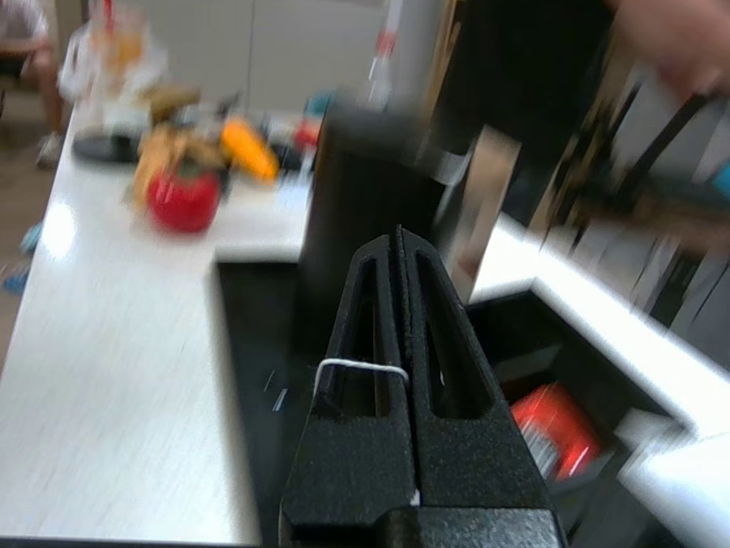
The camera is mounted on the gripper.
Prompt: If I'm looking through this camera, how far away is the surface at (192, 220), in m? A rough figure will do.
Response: 0.57 meters.

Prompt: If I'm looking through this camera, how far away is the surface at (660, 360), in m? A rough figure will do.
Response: 0.49 meters.

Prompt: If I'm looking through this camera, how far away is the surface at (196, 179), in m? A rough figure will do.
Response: 0.58 meters.

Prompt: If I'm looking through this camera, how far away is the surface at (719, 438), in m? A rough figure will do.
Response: 0.19 meters.

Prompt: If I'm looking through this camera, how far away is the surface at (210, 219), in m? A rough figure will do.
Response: 0.59 meters.

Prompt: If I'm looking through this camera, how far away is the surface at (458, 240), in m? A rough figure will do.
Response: 0.56 meters.

